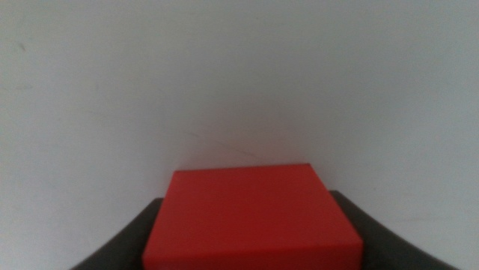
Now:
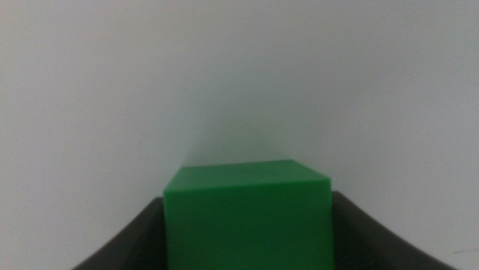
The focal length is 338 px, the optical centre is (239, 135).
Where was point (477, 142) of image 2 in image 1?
out of view
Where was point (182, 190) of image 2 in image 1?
moved
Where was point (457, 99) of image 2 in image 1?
out of view
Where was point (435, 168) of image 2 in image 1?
out of view
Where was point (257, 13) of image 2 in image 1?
out of view
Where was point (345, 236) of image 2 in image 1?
on the gripper
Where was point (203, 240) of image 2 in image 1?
out of view
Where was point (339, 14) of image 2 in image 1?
out of view
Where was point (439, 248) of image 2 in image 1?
out of view
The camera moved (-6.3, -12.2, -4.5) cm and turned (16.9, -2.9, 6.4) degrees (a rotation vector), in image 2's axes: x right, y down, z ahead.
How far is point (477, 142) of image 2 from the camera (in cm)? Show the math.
In image 1: out of view, so can't triangulate
Depth by eye ≈ 16.5 cm
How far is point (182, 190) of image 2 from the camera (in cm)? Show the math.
In image 1: it moved, so can't triangulate
Depth by eye ≈ 10.2 cm
